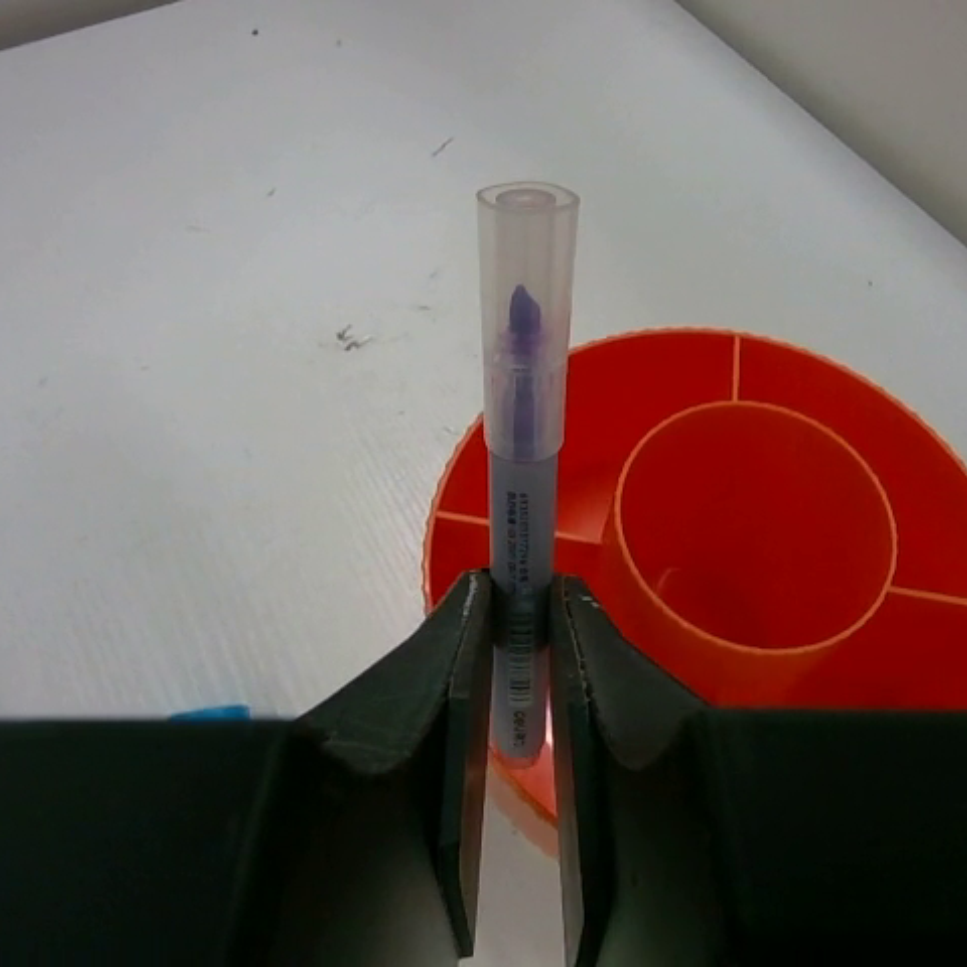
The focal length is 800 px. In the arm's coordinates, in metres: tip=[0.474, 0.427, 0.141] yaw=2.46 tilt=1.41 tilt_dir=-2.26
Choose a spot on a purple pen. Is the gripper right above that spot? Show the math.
Purple pen: pixel (526, 363)
Spot straight below the gripper: (519, 591)
Offset right in the picture ≈ -0.002 m
Offset up in the picture ≈ 0.009 m
Picture right, in the arm's axes = (cos(yaw), sin(yaw)) = (cos(2.46), sin(2.46)) = (-0.777, 0.630)
Picture up, in the arm's axes = (-sin(yaw), cos(yaw)) = (-0.630, -0.777)
Move = offset right × picture right + offset up × picture up = -0.002 × (-0.777, 0.630) + 0.009 × (-0.630, -0.777) = (-0.004, -0.008) m
New position = tip + move = (0.474, 0.427) + (-0.004, -0.008) = (0.470, 0.419) m
Distance to move = √((-0.004)² + (-0.008)²) = 0.009 m
Lined up (within 0.02 m)? 0.009 < 0.02, so yes
